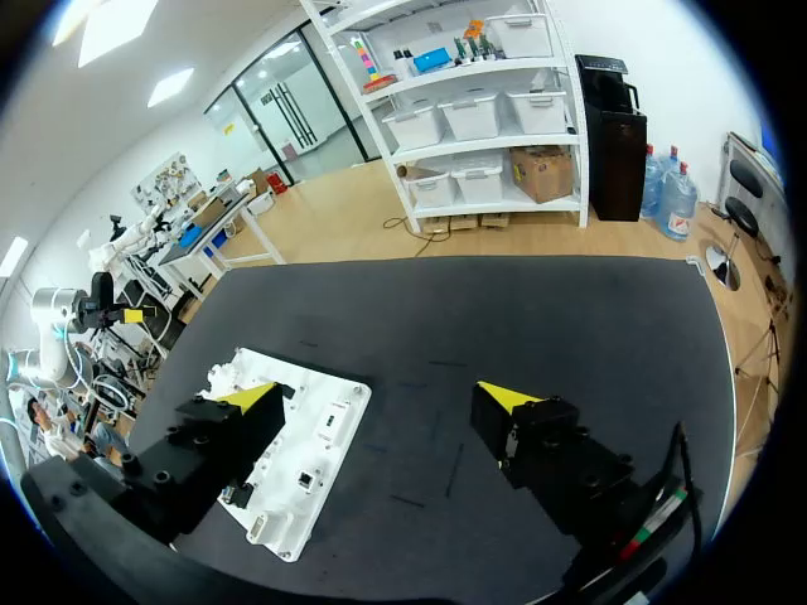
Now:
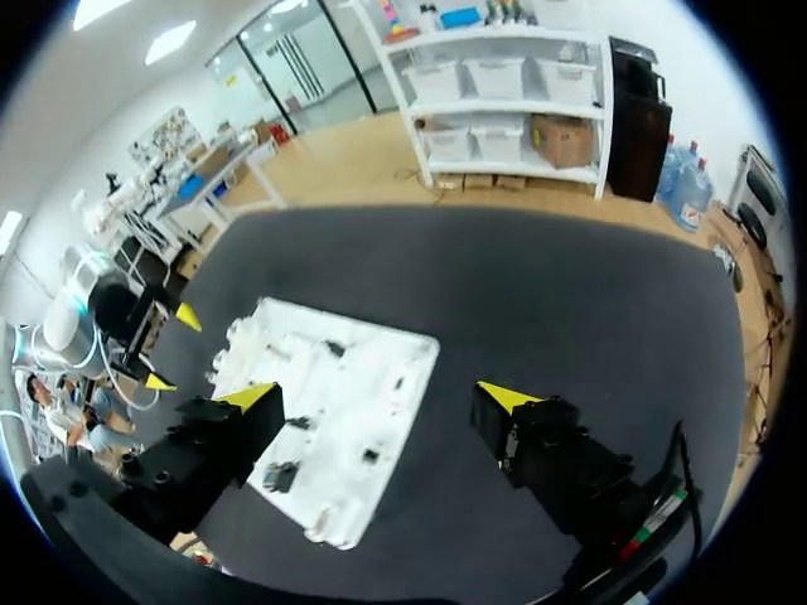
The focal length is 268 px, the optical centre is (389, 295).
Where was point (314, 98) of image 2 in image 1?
[308, 147]
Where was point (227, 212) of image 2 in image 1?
[226, 263]
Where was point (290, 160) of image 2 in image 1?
[287, 210]
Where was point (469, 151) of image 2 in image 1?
[452, 195]
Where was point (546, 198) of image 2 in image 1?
[530, 233]
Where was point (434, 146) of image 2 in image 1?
[418, 193]
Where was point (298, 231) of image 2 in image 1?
[273, 287]
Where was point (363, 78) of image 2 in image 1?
[353, 126]
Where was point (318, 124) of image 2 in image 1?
[313, 172]
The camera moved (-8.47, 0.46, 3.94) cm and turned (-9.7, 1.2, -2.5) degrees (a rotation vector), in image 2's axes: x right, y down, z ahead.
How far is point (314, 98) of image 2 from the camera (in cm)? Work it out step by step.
Match in image 1: (308, 147)
Lens distortion: too large to triangulate
Depth by eye ≈ 257.8 cm
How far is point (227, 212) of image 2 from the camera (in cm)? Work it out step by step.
Match in image 1: (226, 263)
Lens distortion: too large to triangulate
Depth by eye ≈ 216.5 cm
